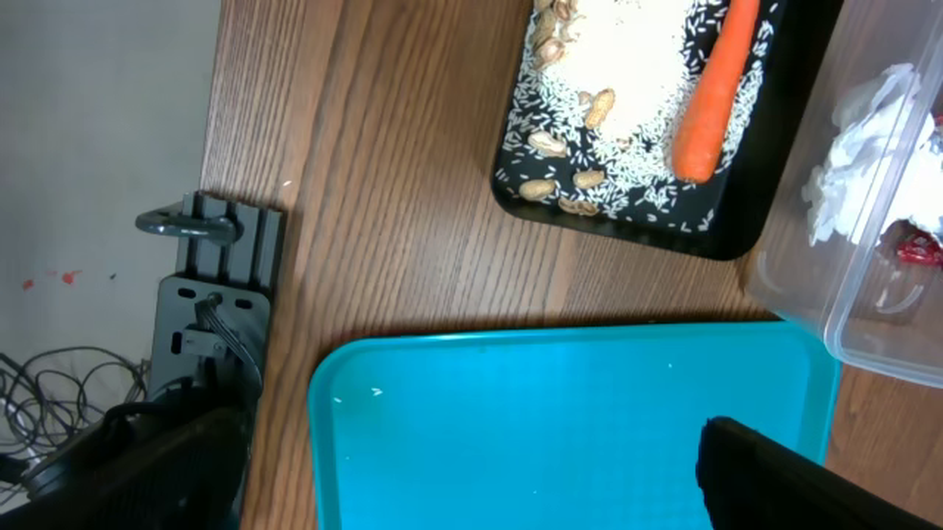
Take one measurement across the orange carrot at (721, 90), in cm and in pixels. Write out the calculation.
Physical span ≈ 2.4 cm
Edges: (698, 84), (735, 94)
Apparent span = √((735 - 698)² + (94 - 84)²) = 38 px
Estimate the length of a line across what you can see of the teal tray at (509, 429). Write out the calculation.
Physical span ≈ 41.5 cm
Edges: (313, 434), (830, 423)
Apparent span = √((830 - 313)² + (434 - 423)²) = 517 px
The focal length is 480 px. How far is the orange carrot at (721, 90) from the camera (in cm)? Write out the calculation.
Distance = focal length × physical span / apparent span = 480 × 2.4 / 38 = 30.3 cm
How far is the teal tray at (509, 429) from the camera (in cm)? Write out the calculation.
Distance = focal length × physical span / apparent span = 480 × 41.5 / 517 = 38.5 cm
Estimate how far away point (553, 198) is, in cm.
33.6
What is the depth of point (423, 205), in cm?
33.1
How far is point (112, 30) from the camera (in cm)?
98.5
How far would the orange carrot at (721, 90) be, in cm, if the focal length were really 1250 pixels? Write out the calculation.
Distance = focal length × physical span / apparent span = 1250 × 2.4 / 38 = 78.9 cm
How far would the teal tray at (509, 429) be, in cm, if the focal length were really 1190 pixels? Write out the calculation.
Distance = focal length × physical span / apparent span = 1190 × 41.5 / 517 = 95.5 cm
